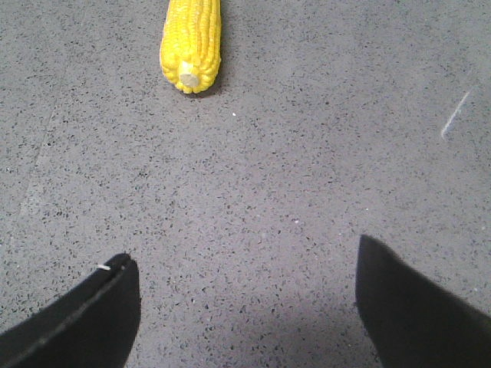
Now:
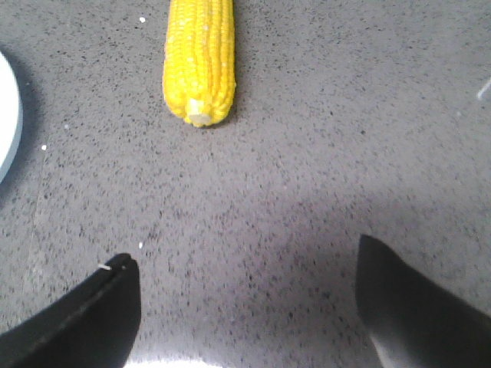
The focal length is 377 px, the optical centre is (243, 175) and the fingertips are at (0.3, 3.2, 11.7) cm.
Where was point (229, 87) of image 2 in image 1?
[215, 57]
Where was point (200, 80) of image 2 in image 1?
[191, 45]
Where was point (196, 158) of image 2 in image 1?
[185, 118]
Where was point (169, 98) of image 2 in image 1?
[164, 60]
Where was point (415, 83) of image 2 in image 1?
[370, 70]
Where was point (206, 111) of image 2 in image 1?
[195, 73]
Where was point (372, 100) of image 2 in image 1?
[335, 81]
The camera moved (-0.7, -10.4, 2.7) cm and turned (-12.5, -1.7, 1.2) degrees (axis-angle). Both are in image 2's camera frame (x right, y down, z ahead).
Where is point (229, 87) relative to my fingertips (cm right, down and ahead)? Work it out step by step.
Match in image 1: (215, 57)
Lens distortion: small
Corrected for the turn = (215, 57) rotated by (12.5, 1.7, -1.2) degrees = (220, -41)
Parallax in y = -41 - 87 = -128 px
Pixels from centre = -41 - 175 = -216 px
Depth = (focal length × move down - pixels from centre × move ahead) / parallax = (377 × (-10.4) - (-216) × 2.7) / (-128) = (-3920.8 - (-583.2)) / (-128) = -3337.6 / (-128) = 26.1 cm
Right of the camera = (x - centre x) × depth / focal length = (229 - 243) × 26.1 / 377 = -1.0 cm
Down from the camera = (y - centre y) × depth / focal length = (87 - 175) × 26.1 / 377 = -6.1 cm
Offset = (right, down, depth) - fingertips = (-1.0, -6.1, 26.1) - (0.3, 3.2, 11.7) = (-1.3, -9.3, 14.4) cm
Between the fingers? no
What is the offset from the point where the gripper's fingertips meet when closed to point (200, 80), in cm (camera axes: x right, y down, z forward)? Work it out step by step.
Match in image 1: (191, 45)
Lens distortion: small
Corrected for the turn = (191, 45) rotated by (12.5, 1.7, -1.2) degrees = (193, -54)
Parallax in y = -54 - 80 = -134 px
Pixels from centre = -54 - 175 = -229 px
Depth = (focal length × move down - pixels from centre × move ahead) / parallax = (377 × (-10.4) - (-229) × 2.7) / (-134) = (-3920.8 - (-618.3)) / (-134) = -3302.5 / (-134) = 24.6 cm
Right of the camera = (x - centre x) × depth / focal length = (200 - 243) × 24.6 / 377 = -2.8 cm
Down from the camera = (y - centre y) × depth / focal length = (80 - 175) × 24.6 / 377 = -6.2 cm
Offset = (right, down, depth) - fingertips = (-2.8, -6.2, 24.6) - (0.3, 3.2, 11.7) = (-3.1, -9.4, 12.9) cm
Between the fingers? no
